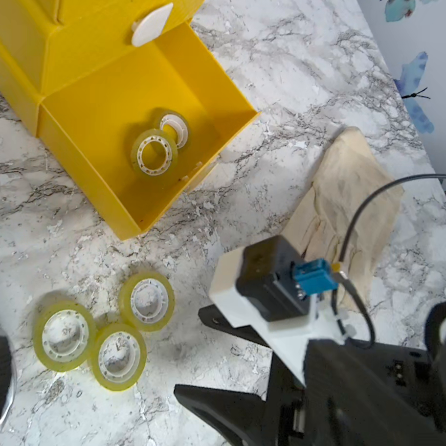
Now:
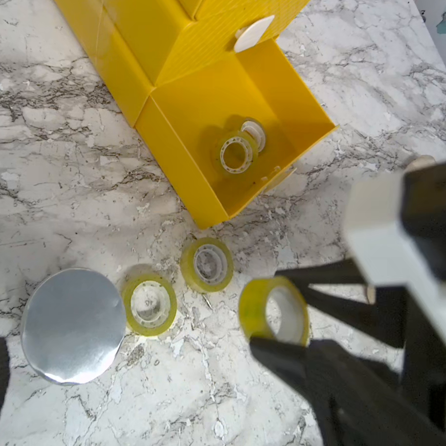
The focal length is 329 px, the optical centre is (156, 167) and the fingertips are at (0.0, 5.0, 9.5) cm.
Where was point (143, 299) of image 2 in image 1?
[60, 328]
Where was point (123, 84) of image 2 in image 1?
[14, 91]
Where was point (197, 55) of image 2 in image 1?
[86, 56]
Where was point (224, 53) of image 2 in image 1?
[126, 47]
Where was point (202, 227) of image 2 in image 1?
[123, 237]
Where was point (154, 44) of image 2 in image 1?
[29, 50]
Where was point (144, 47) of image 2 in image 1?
[20, 52]
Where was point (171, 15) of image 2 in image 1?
[35, 19]
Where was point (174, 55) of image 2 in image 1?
[51, 62]
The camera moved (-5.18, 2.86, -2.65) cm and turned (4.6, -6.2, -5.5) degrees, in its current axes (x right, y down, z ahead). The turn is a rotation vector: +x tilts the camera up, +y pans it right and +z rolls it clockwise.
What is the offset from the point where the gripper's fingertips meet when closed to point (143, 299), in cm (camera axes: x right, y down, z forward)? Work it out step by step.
Match in image 1: (60, 328)
Lens distortion: small
With the camera's turn undone = (60, 328) rotated by (-4.6, 6.2, 5.5) degrees = (78, 348)
Disparity in x = 78 - 143 = -65 px
Pixels from centre = 78 - 156 = -78 px
Depth = (focal length · move right - pixels from centre · move ahead) / disparity = (329 · (-5.18) - (-78) · (-2.65)) / (-65) = (-1704.22 - 206.7) / (-65) = -1910.92 / (-65) = 29.4 cm
Right of the camera ≈ -1.1 cm
Down from the camera ≈ 11.0 cm
From the fingertips = (right, down, depth) - fingertips = (-1.1, 11.0, 29.4) - (0.0, 5.0, 9.5) = (-1.1, 6.0, 19.9) cm
Would closing now pinch that exact spot? no
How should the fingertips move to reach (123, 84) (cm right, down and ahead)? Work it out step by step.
Match in image 1: (14, 91)
Lens distortion: small
With the camera's turn undone = (14, 91) rotated by (-4.6, 6.2, 5.5) degrees = (63, 110)
Disparity in x = 63 - 123 = -60 px
Pixels from centre = 63 - 156 = -93 px
Depth = (focal length · move right - pixels from centre · move ahead) / disparity = (329 · (-5.18) - (-93) · (-2.65)) / (-60) = (-1704.22 - 246.45) / (-60) = -1950.67 / (-60) = 32.5 cm
Right of the camera ≈ -3.2 cm
Down from the camera ≈ -7.7 cm
From the fingertips = (right, down, depth) - fingertips = (-3.2, -7.7, 32.5) - (0.0, 5.0, 9.5) = (-3.2, -12.7, 23.0) cm
Would closing now pinch that exact spot? no
